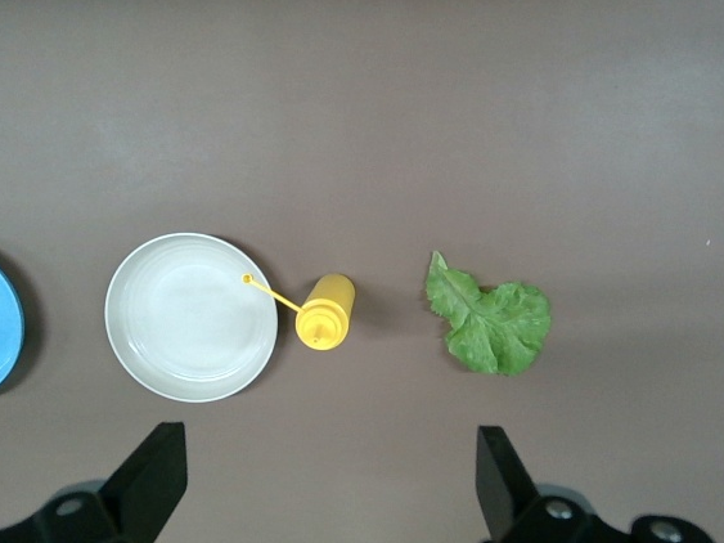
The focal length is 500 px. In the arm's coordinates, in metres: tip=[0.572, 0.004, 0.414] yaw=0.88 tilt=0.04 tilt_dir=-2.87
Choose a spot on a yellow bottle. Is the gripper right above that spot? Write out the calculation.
Yellow bottle: at (323, 318)
Going straight down, the gripper lands at: (367, 274)
Error right in the image ≈ -0.035 m
Error up in the image ≈ -0.019 m
Image right, in the arm's axes = (cos(yaw), sin(yaw)) = (cos(0.88), sin(0.88)) = (0.637, 0.771)
Image up, in the arm's axes = (-sin(yaw), cos(yaw)) = (-0.771, 0.637)
Move = error right × image right + error up × image up = -0.035 × (0.637, 0.771) + (-0.019) × (-0.771, 0.637) = (-0.008, -0.039) m
Target = tip + move = (0.572, 0.004) + (-0.008, -0.039) = (0.564, -0.035) m
Distance to move = √((-0.008)² + (-0.039)²) = 0.040 m
Lined up (within 0.02 m)? 0.040 ≥ 0.02, so no
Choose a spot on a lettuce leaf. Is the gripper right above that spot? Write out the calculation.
Lettuce leaf: at (500, 324)
Going straight down, the gripper lands at: (367, 274)
Error right in the image ≈ 0.153 m
Error up in the image ≈ -0.059 m
Image right, in the arm's axes = (cos(yaw), sin(yaw)) = (cos(0.88), sin(0.88)) = (0.637, 0.771)
Image up, in the arm's axes = (-sin(yaw), cos(yaw)) = (-0.771, 0.637)
Move = error right × image right + error up × image up = 0.153 × (0.637, 0.771) + (-0.059) × (-0.771, 0.637) = (0.143, 0.080) m
Target = tip + move = (0.572, 0.004) + (0.143, 0.080) = (0.715, 0.084) m
Distance to move = √(0.143² + 0.080²) = 0.164 m
Lined up (within 0.02 m)? 0.164 ≥ 0.02, so no
